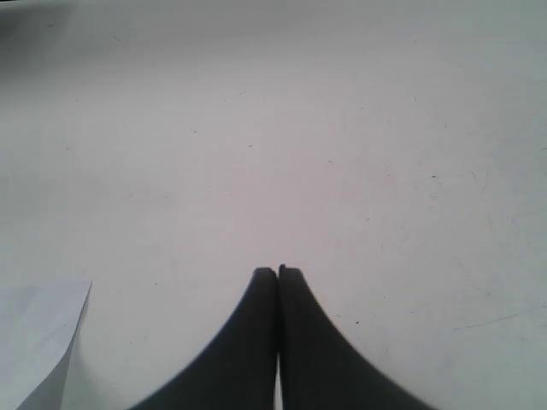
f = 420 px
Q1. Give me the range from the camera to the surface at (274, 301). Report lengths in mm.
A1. 95 millimeters from the camera.

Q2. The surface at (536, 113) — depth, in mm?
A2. Around 398 millimeters.

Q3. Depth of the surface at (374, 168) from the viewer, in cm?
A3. It's roughly 34.6 centimeters from the lens.

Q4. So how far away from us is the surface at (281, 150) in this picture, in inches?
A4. The surface at (281, 150) sits about 14.4 inches away.

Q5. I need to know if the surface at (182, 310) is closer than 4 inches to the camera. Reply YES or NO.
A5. NO

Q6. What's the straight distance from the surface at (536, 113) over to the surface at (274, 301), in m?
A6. It's about 0.402 meters.

